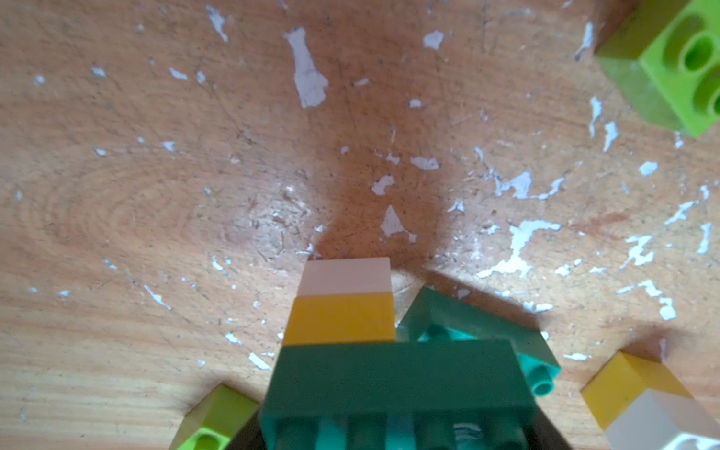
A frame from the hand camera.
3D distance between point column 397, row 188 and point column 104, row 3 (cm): 9.0
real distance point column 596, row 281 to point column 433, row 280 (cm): 7.1
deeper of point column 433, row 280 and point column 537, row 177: point column 433, row 280
